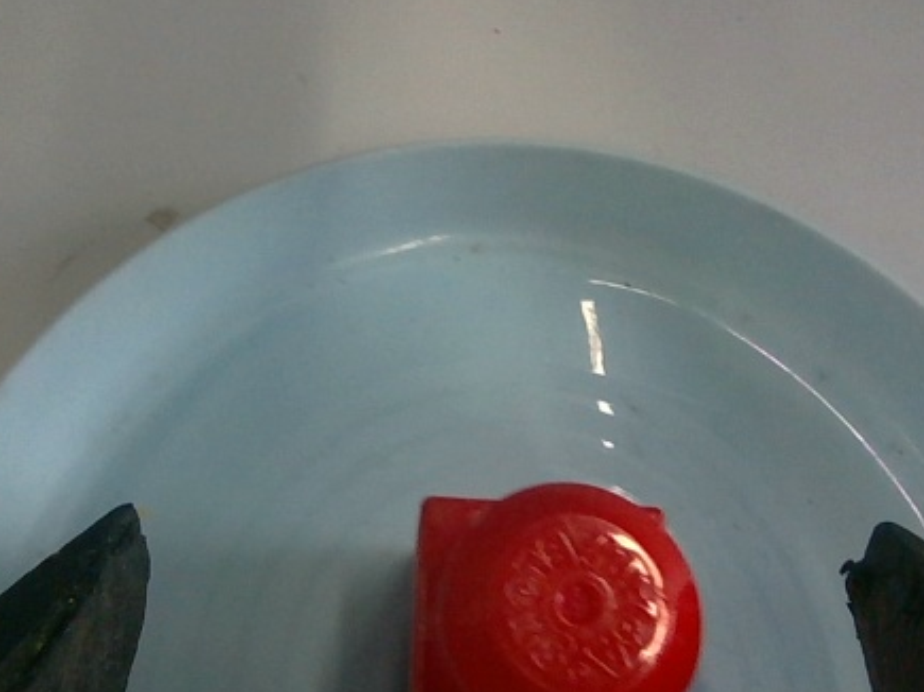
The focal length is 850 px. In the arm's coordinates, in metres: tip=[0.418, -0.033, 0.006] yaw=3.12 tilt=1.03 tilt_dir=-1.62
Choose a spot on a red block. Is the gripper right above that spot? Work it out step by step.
Red block: pixel (559, 629)
Going straight down, the gripper lands at: (503, 538)
Offset right in the picture ~ 0.003 m
Offset up in the picture ~ -0.013 m
Picture right, in the arm's axes = (cos(yaw), sin(yaw)) = (cos(3.12), sin(3.12)) = (-1.000, 0.022)
Picture up, in the arm's axes = (-sin(yaw), cos(yaw)) = (-0.022, -1.000)
Move = offset right * picture right + offset up * picture up = 0.003 * (-1.000, 0.022) + (-0.013) * (-0.022, -1.000) = (-0.003, 0.013) m
Target = tip + move = (0.418, -0.033) + (-0.003, 0.013) = (0.415, -0.020) m
Distance to move = sqrt((-0.003)**2 + 0.013**2) = 0.013 m
Lined up (within 0.02 m)? 0.013 < 0.02, so yes
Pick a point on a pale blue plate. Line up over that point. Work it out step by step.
Pale blue plate: pixel (264, 374)
Going straight down, the gripper lands at: (503, 538)
Offset right in the picture ~ -0.037 m
Offset up in the picture ~ 0.038 m
Picture right, in the arm's axes = (cos(yaw), sin(yaw)) = (cos(3.12), sin(3.12)) = (-1.000, 0.022)
Picture up, in the arm's axes = (-sin(yaw), cos(yaw)) = (-0.022, -1.000)
Move = offset right * picture right + offset up * picture up = -0.037 * (-1.000, 0.022) + 0.038 * (-0.022, -1.000) = (0.036, -0.039) m
Target = tip + move = (0.418, -0.033) + (0.036, -0.039) = (0.454, -0.072) m
Distance to move = sqrt(0.036**2 + (-0.039)**2) = 0.053 m
Lined up to begin with (within 0.02 m)? 0.053 >= 0.02, so no
